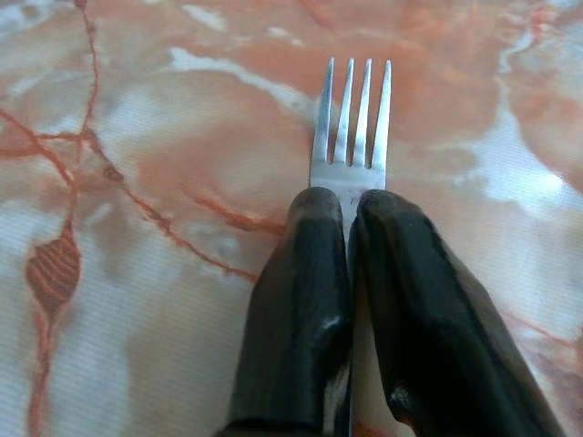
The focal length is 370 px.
Q1. Estimate how far the surface at x=315, y=96 lies from the surface at x=509, y=231 in the physical scene. Tell me briefly.
A1. Roughly 7.8 centimeters in a straight line.

Q2. Using depth, how far is the surface at x=412, y=57 from the surface at x=138, y=345? Tell me briefly.
A2. Around 14.0 centimeters, point to point.

Q3. Which has the larger depth value, the surface at x=315, y=96 or the surface at x=138, y=345? Answer in a sentence.
A3. The surface at x=315, y=96 is further away.

Q4. What depth would a depth sensor at the camera report for the surface at x=509, y=231? Answer in a sentence.
A4. The surface at x=509, y=231 sits about 11.0 centimeters away.

